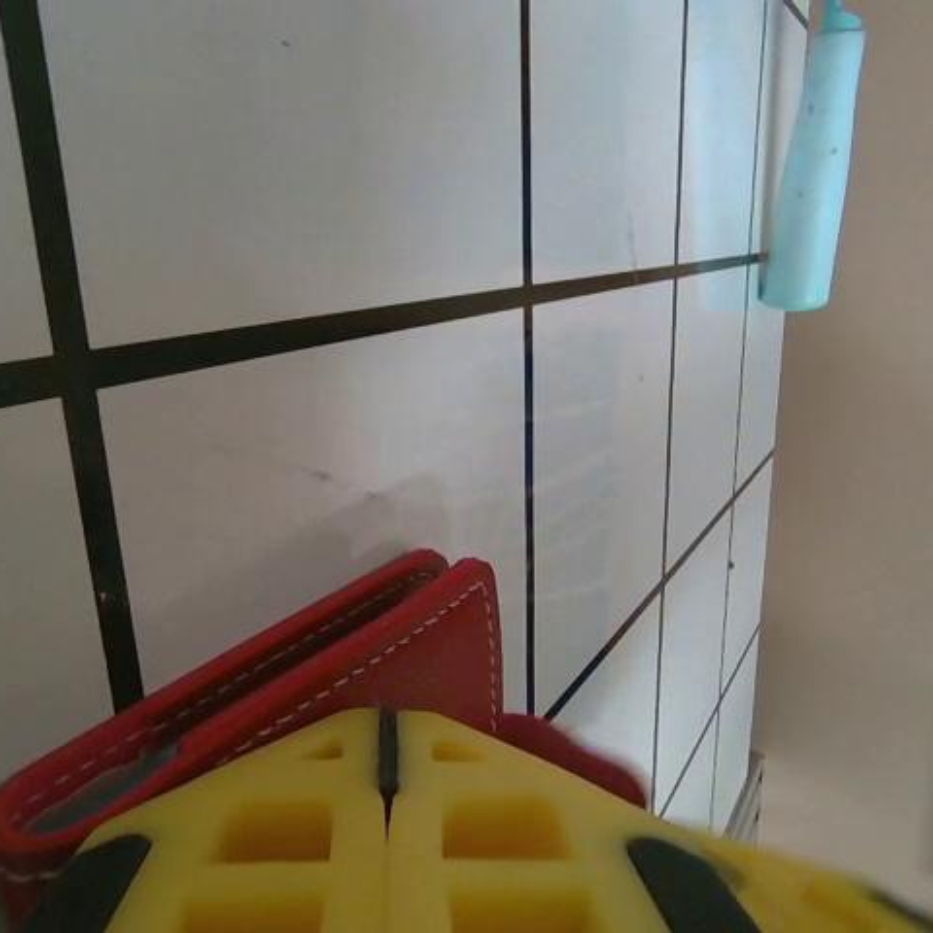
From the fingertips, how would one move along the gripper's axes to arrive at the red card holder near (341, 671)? 0.6 cm left, 0.7 cm up, 0.6 cm forward
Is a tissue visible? nope
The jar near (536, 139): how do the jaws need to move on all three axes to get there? I don't see a jar.
